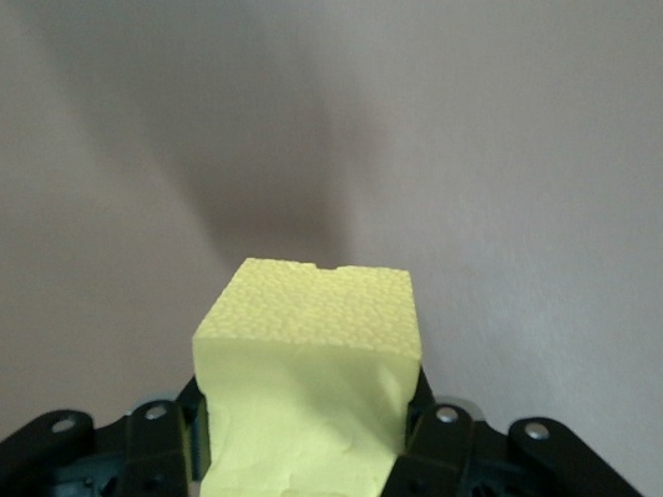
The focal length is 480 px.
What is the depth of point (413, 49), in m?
0.230
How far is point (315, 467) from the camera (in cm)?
12.4
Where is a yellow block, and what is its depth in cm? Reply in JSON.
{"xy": [307, 350], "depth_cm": 11.9}
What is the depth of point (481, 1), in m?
0.224
